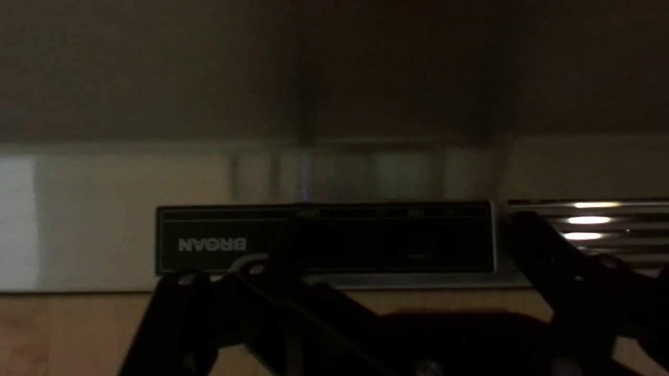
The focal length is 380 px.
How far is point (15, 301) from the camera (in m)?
0.166
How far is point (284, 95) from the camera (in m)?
0.160
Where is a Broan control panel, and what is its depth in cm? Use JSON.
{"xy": [349, 237], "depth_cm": 16.3}
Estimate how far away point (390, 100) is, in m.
0.160
